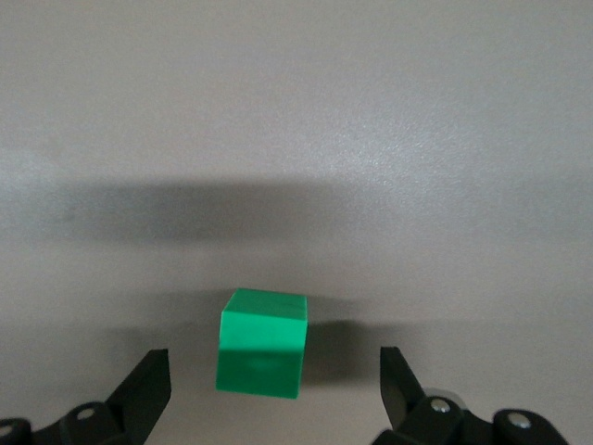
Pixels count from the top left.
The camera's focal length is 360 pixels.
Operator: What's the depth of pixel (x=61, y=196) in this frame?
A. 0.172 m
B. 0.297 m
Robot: A
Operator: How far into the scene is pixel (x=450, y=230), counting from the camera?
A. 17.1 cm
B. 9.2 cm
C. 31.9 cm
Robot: A
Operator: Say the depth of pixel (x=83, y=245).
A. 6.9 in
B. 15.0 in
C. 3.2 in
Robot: A
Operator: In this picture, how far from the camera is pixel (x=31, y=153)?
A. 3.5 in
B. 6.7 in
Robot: B
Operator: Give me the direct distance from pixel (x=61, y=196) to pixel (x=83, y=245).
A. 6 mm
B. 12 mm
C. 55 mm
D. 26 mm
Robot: D
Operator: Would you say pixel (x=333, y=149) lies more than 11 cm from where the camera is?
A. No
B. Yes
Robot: B
